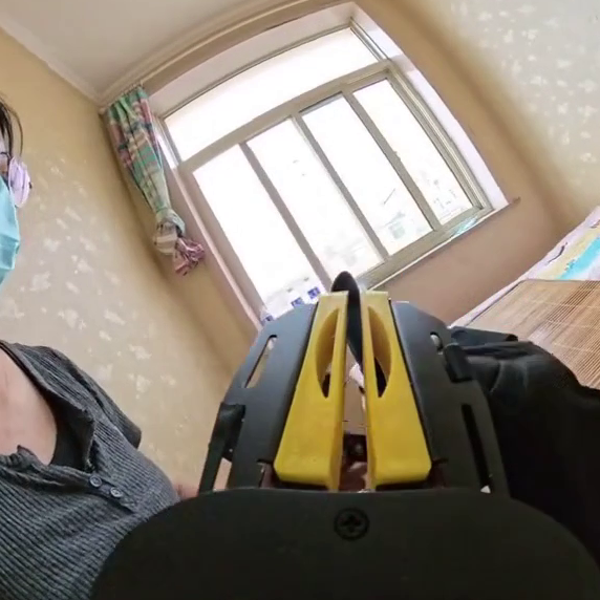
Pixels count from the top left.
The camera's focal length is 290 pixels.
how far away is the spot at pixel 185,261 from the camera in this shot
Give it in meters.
1.81 m.

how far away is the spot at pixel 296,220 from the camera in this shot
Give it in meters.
2.03 m.

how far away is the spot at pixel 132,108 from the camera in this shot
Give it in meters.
1.76 m.

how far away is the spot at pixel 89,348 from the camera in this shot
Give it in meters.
1.01 m.

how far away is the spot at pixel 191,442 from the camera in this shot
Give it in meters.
1.26 m.

